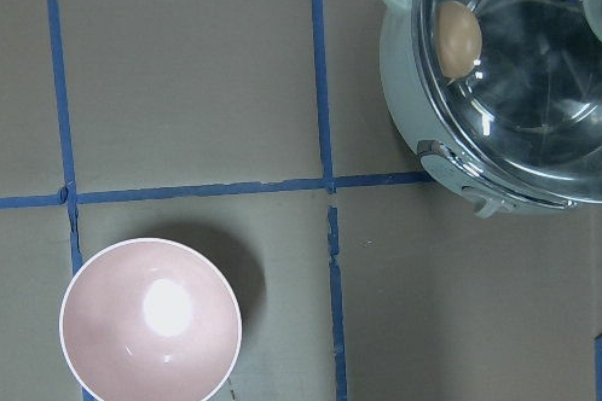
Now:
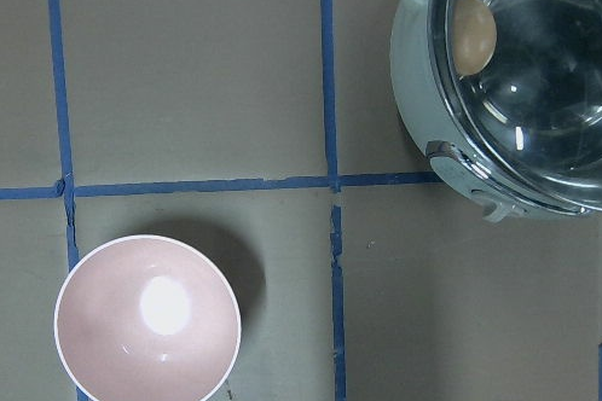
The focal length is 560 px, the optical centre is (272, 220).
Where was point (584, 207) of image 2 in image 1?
[571, 200]
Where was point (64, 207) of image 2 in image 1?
[68, 214]
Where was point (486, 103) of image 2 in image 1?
[475, 103]
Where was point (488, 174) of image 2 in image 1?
[479, 172]
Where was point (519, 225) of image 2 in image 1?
[512, 221]
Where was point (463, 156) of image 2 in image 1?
[452, 154]
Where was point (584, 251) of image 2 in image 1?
[576, 246]
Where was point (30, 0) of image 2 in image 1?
[32, 15]
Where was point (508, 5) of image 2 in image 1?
[491, 9]
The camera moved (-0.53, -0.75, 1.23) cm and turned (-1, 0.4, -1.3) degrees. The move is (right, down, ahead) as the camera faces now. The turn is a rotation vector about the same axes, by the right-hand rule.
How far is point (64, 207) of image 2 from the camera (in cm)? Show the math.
Match in image 1: (68, 214)
Lens distortion: small
With the camera's turn undone = (68, 214) rotated by (1, -0.4, 1.3) degrees = (64, 200)
Shift in y = 200 - 207 = -7 px, too small to triangulate
Depth by eye: about 50.9 cm
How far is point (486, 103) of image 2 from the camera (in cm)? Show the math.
Match in image 1: (475, 103)
Lens distortion: small
With the camera's turn undone = (475, 103) rotated by (1, -0.4, 1.3) degrees = (474, 98)
Shift in x = 474 - 486 = -12 px
Pixels from centre = 474 - 272 = 202 px
Depth = (focal length * move right - pixels from centre * move ahead) / shift = (560 * (-0.53) - 202 * 1.23) / (-12) = (-296.8 - 248.46) / (-12) = -545.26 / (-12) = 45.4 cm
